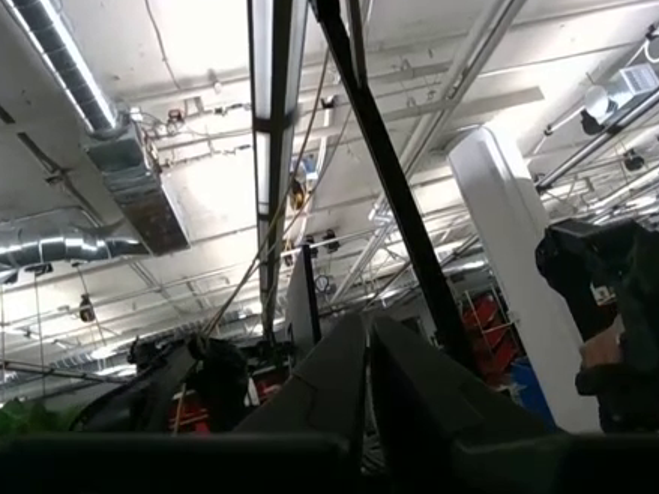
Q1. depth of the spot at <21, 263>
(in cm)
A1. Approx. 296.1cm

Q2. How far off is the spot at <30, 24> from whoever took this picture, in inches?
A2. Approx. 64.4in

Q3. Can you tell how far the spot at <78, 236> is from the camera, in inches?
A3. Approx. 120.9in

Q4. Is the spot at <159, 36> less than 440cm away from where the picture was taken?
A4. Yes

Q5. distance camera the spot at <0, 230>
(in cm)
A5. Approx. 293.1cm

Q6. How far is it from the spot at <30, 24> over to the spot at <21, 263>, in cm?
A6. Approx. 181.2cm

